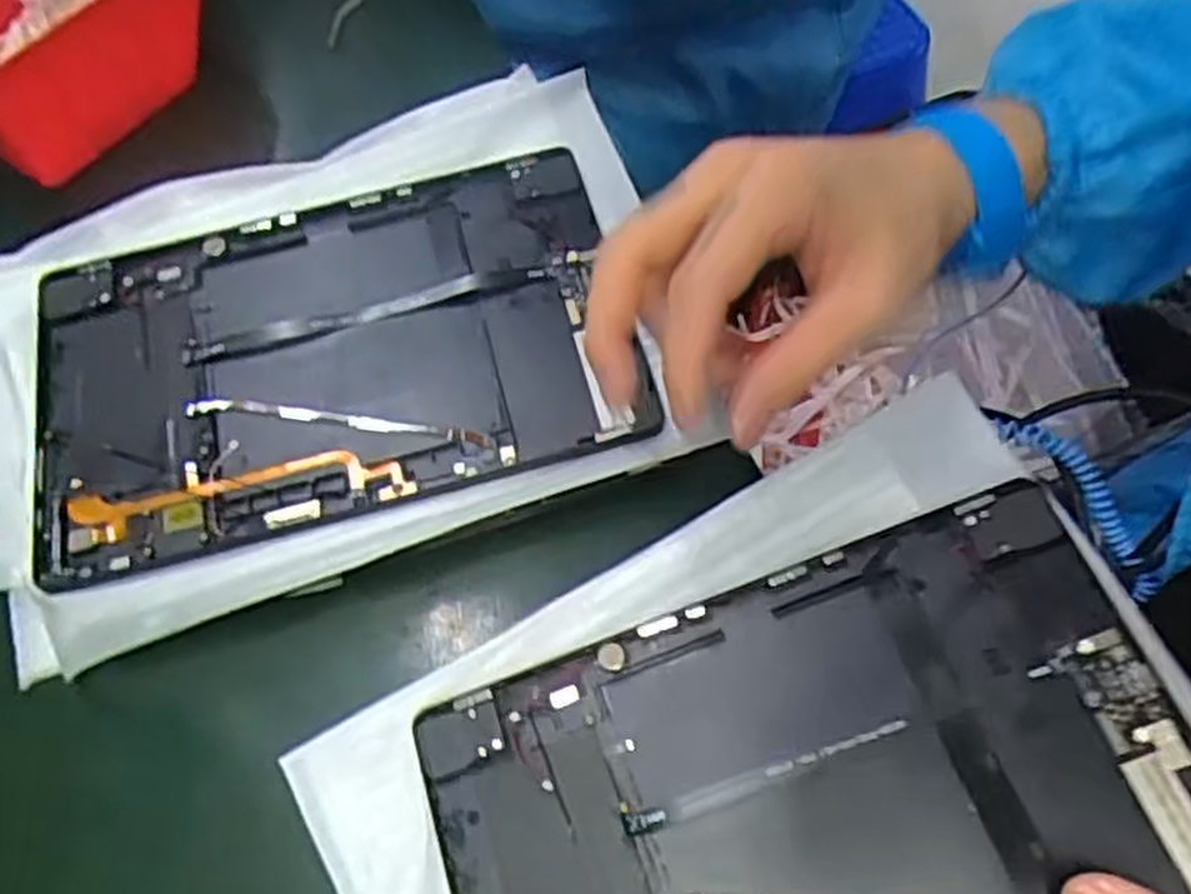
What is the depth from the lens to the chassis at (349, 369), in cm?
40.6
